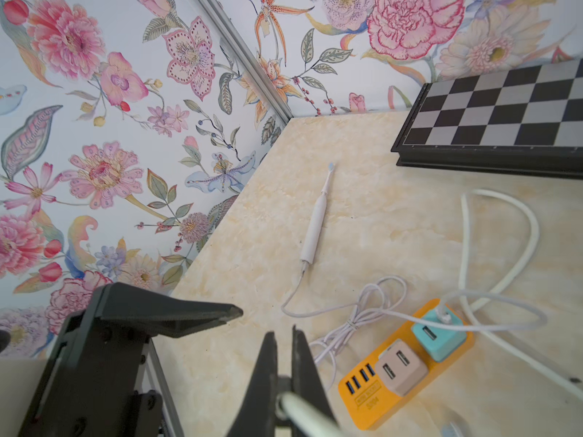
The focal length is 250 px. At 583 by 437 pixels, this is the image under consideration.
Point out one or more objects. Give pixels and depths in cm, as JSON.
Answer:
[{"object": "thinner pale toothbrush", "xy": [314, 223], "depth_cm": 48.1}]

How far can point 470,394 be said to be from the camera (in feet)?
0.86

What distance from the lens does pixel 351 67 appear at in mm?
535

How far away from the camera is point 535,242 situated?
0.952ft

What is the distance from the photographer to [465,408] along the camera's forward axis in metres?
0.26

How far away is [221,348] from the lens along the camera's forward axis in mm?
475

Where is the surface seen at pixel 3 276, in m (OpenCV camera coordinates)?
(-0.597, 0.113, 0.488)

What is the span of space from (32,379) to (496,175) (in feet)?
1.62

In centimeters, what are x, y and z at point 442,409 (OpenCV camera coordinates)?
(15.7, 18.5, 26.7)

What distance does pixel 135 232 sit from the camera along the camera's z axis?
627 mm

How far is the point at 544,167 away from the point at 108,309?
467 millimetres

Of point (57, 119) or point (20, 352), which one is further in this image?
point (20, 352)

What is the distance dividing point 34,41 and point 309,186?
1.963 feet

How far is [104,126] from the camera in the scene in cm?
53.4

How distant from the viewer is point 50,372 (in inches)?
4.85

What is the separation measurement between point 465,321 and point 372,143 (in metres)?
0.35

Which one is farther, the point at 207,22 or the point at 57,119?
the point at 207,22

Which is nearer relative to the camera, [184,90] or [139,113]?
[139,113]
